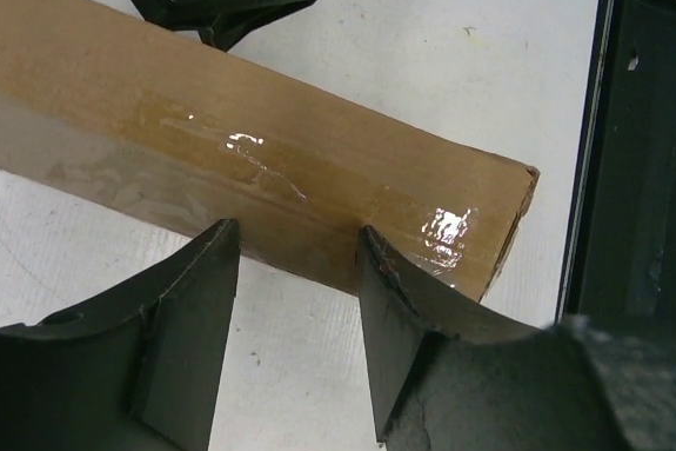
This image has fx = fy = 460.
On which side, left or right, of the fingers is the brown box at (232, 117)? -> left
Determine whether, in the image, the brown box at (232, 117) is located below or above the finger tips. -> above
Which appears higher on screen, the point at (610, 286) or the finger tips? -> the finger tips
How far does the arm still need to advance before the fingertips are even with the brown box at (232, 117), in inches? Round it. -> 1
